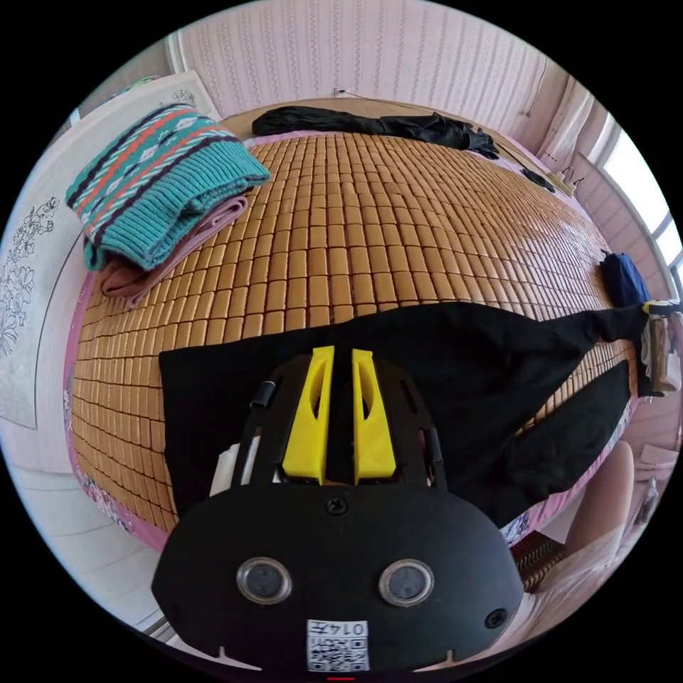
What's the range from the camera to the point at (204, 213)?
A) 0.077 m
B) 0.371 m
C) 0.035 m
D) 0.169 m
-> D
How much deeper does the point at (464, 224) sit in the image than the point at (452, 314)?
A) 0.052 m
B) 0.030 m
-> A
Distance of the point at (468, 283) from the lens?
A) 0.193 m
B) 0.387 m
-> A
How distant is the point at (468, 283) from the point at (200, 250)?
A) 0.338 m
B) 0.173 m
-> A
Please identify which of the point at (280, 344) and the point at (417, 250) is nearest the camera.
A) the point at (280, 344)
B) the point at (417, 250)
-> A
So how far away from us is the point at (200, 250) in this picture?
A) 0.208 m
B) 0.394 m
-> A
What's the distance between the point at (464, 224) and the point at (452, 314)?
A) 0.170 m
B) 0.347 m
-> A
